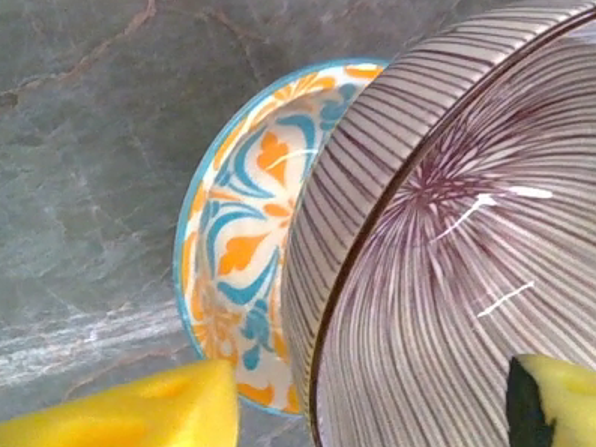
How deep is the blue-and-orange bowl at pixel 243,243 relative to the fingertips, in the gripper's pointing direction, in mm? About 118 mm
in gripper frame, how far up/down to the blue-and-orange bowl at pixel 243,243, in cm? 5.0 cm down
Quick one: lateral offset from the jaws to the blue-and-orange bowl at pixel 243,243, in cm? 4.8 cm to the left
